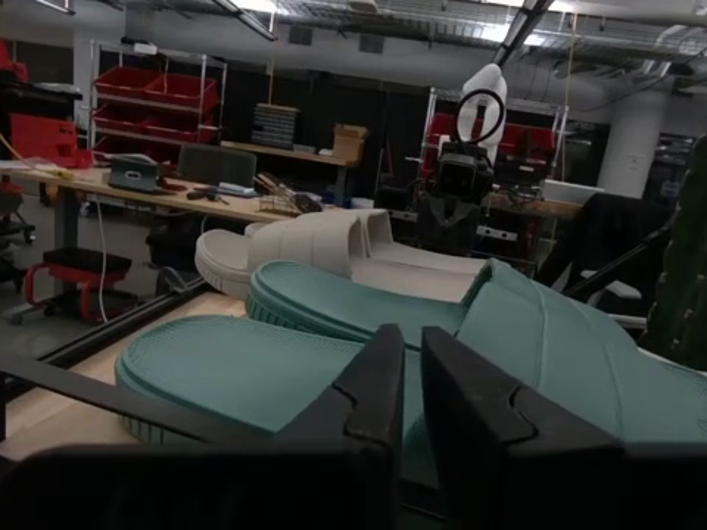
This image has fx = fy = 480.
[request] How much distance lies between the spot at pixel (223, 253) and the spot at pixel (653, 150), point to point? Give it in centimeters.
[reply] 558.9 centimetres
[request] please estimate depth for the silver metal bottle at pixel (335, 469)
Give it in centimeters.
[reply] This photo doesn't show any silver metal bottle.
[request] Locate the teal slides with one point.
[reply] (301, 365)
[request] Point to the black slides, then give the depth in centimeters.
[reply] This photo doesn't show any black slides.
